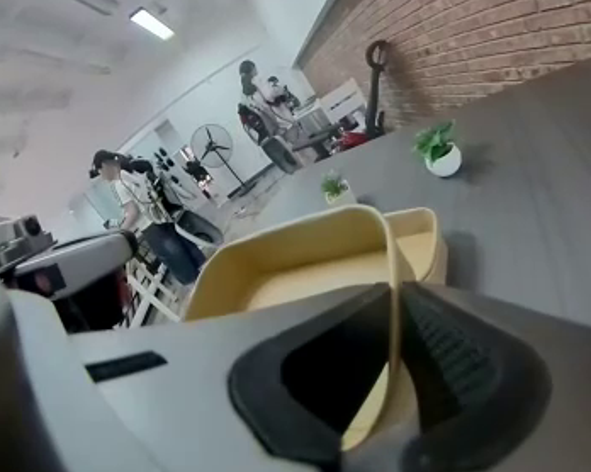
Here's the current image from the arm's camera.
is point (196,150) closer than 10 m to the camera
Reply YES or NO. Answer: YES
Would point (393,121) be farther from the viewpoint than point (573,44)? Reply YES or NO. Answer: YES
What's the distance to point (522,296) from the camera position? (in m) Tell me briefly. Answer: Maybe 0.18 m.
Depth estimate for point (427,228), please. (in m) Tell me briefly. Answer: Around 0.29 m.
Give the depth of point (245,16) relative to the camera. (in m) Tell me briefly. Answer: Looks like 3.73 m.
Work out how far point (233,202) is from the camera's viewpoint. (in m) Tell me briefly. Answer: Depth: 4.99 m.
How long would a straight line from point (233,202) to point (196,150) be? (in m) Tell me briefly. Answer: About 1.14 m apart.
